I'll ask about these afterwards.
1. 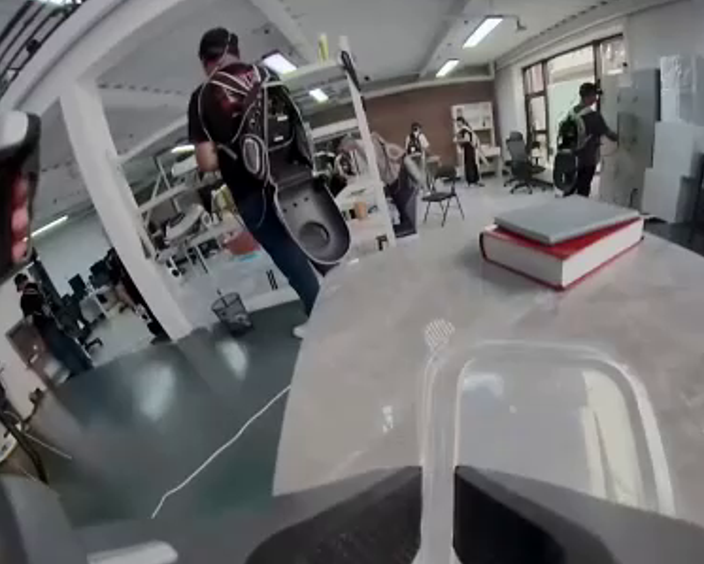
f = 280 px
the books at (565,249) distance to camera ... 11.9 inches
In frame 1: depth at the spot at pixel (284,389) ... 60.1 inches
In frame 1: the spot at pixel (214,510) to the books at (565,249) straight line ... 59.3 inches
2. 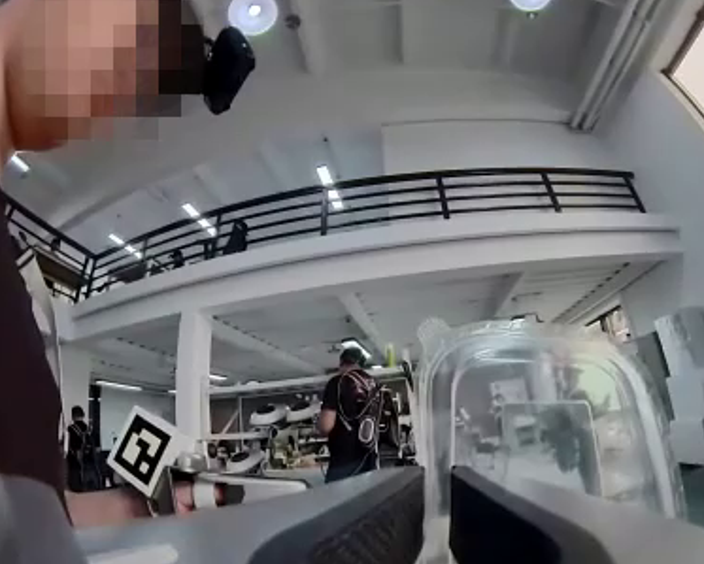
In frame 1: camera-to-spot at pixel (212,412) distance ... 61.8 inches
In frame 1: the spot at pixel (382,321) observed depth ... 15.2 inches
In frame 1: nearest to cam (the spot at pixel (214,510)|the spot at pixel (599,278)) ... the spot at pixel (599,278)
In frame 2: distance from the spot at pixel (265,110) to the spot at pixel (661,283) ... 238.0 inches
